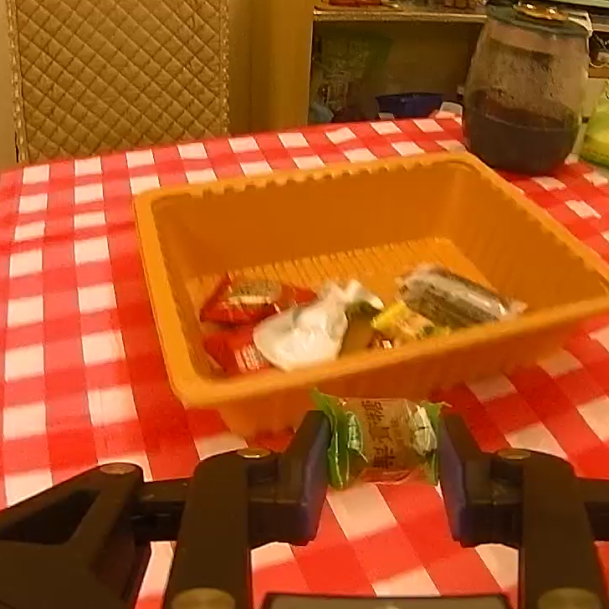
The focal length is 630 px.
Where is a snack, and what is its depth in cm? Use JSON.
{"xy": [382, 441], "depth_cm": 14.5}
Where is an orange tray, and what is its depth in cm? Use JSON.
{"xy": [377, 218], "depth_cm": 49.3}
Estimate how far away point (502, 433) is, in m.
0.35
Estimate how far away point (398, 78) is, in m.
1.52
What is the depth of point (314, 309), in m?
0.38
